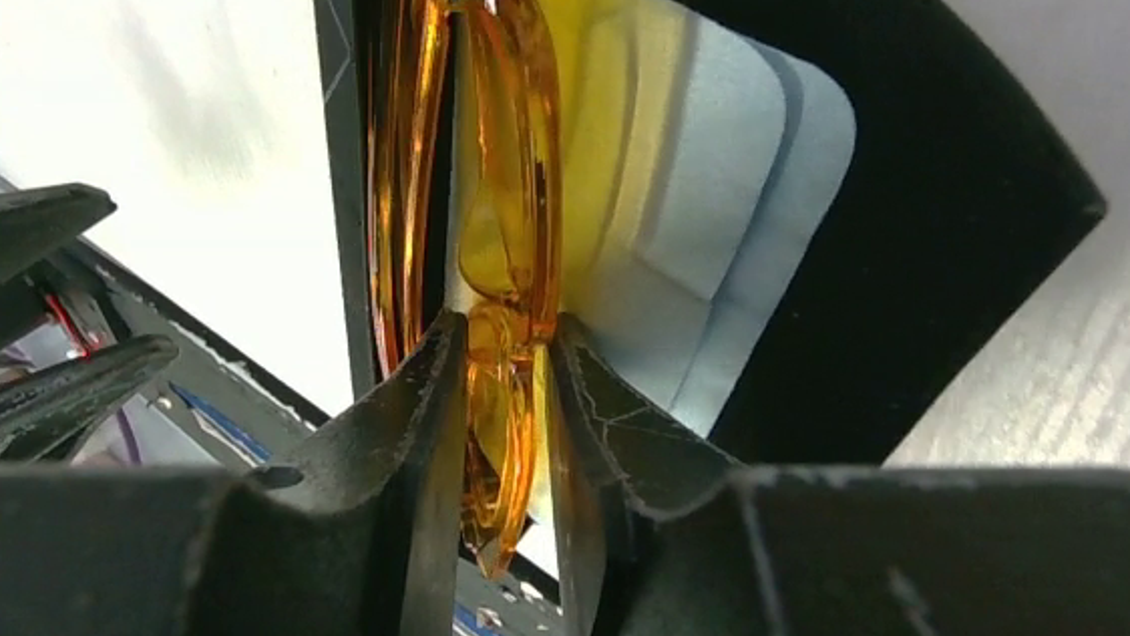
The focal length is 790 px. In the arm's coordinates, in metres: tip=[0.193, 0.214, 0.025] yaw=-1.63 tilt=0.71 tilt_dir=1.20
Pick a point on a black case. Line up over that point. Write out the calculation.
Black case: pixel (966, 200)
Where the gripper would land: (507, 326)
Error right in the image ~ 0.062 m
Error up in the image ~ 0.050 m
Image right, in the arm's axes = (cos(yaw), sin(yaw)) = (cos(-1.63), sin(-1.63)) = (-0.059, -0.998)
Image up, in the arm's axes = (-sin(yaw), cos(yaw)) = (0.998, -0.059)
Move = error right * image right + error up * image up = 0.062 * (-0.059, -0.998) + 0.050 * (0.998, -0.059) = (0.046, -0.065) m
Target = tip + move = (0.193, 0.214) + (0.046, -0.065) = (0.239, 0.149) m
Distance to move = sqrt(0.046**2 + (-0.065)**2) = 0.080 m
Lined up already (within 0.02 m)? 0.080 >= 0.02, so no
